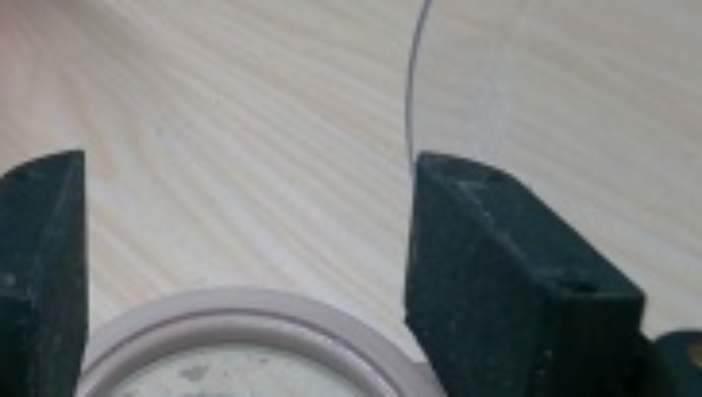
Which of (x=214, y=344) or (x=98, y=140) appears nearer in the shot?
(x=214, y=344)

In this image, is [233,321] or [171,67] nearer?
[233,321]

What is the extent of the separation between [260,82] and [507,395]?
10.69 inches

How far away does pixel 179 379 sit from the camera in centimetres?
16.5

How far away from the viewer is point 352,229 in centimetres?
29.5

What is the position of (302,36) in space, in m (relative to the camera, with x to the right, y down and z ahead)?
(-0.022, -0.070, 0.365)

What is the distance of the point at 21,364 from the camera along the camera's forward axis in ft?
0.228

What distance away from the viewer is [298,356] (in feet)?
0.537

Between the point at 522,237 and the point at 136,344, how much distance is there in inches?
3.57

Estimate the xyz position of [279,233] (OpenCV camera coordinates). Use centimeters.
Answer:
(-2.5, 1.2, 29.1)

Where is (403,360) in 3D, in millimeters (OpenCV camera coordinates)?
(9, 29, 157)

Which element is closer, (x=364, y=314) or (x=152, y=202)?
(x=364, y=314)

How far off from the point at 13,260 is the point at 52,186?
1.7 centimetres

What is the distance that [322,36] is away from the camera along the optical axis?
0.366m

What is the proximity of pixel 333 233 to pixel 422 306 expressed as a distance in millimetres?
188

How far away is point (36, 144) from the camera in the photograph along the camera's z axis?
311mm

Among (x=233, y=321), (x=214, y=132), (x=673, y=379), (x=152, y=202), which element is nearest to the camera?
(x=673, y=379)

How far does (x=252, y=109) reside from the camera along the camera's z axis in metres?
0.332

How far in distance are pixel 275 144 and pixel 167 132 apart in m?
0.042

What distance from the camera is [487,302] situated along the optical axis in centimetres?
8.8

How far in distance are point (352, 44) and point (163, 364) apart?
229 mm

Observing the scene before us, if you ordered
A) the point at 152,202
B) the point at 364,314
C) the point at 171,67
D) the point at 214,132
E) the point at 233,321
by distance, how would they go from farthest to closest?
the point at 171,67 > the point at 214,132 > the point at 152,202 > the point at 364,314 > the point at 233,321

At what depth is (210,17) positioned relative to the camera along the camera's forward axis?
37.2cm
